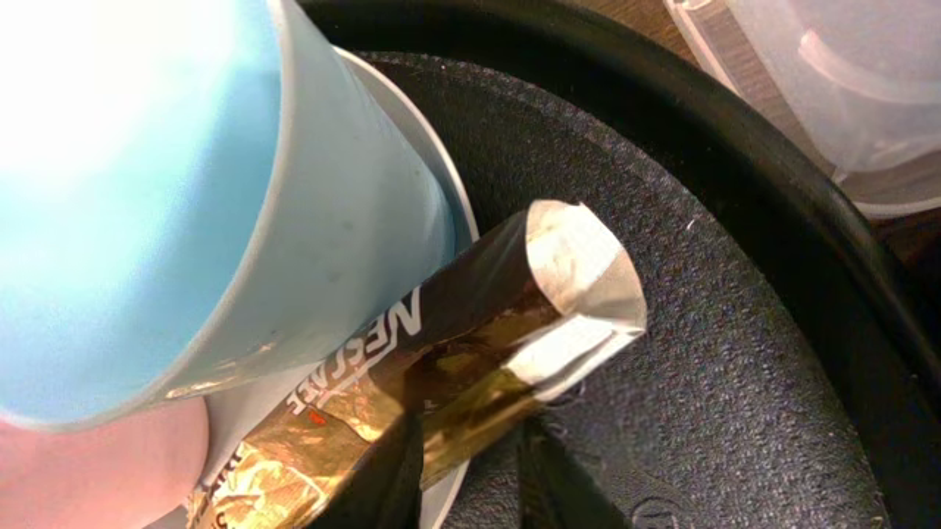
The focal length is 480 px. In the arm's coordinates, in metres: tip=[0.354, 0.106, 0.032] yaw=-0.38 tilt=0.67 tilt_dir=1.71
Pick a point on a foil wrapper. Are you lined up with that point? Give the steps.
Foil wrapper: at (440, 366)
Spot straight below the gripper: (472, 434)
Gap right in the picture ≈ -0.003 m
Gap up in the picture ≈ 0.014 m
Picture right, in the arm's axes = (cos(yaw), sin(yaw)) = (cos(-0.38), sin(-0.38)) = (0.929, -0.371)
Picture up, in the arm's axes = (-sin(yaw), cos(yaw)) = (0.371, 0.929)
Move = gap right · picture right + gap up · picture up = -0.003 · (0.929, -0.371) + 0.014 · (0.371, 0.929) = (0.002, 0.014) m
Target = tip + move = (0.354, 0.106) + (0.002, 0.014) = (0.356, 0.120) m
Length of the move = √(0.002² + 0.014²) = 0.014 m
Lined up (within 0.02 m)? 0.014 < 0.02, so yes
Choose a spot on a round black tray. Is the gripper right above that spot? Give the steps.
Round black tray: at (706, 412)
Spot straight below the gripper: (472, 434)
Gap right in the picture ≈ 0.047 m
Gap up in the picture ≈ 0.001 m
Picture right, in the arm's axes = (cos(yaw), sin(yaw)) = (cos(-0.38), sin(-0.38)) = (0.929, -0.371)
Picture up, in the arm's axes = (-sin(yaw), cos(yaw)) = (0.371, 0.929)
Move = gap right · picture right + gap up · picture up = 0.047 · (0.929, -0.371) + 0.001 · (0.371, 0.929) = (0.044, -0.017) m
Target = tip + move = (0.354, 0.106) + (0.044, -0.017) = (0.398, 0.089) m
Length of the move = √(0.044² + (-0.017)²) = 0.047 m
Lined up (within 0.02 m)? 0.047 ≥ 0.02, so no
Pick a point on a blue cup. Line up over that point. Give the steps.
Blue cup: at (193, 191)
Spot straight below the gripper: (472, 434)
Gap right in the picture ≈ -0.052 m
Gap up in the picture ≈ 0.049 m
Picture right, in the arm's axes = (cos(yaw), sin(yaw)) = (cos(-0.38), sin(-0.38)) = (0.929, -0.371)
Picture up, in the arm's axes = (-sin(yaw), cos(yaw)) = (0.371, 0.929)
Move = gap right · picture right + gap up · picture up = -0.052 · (0.929, -0.371) + 0.049 · (0.371, 0.929) = (-0.030, 0.065) m
Target = tip + move = (0.354, 0.106) + (-0.030, 0.065) = (0.324, 0.171) m
Length of the move = √((-0.030)² + 0.065²) = 0.072 m
Lined up to begin with (within 0.02 m)? 0.072 ≥ 0.02, so no
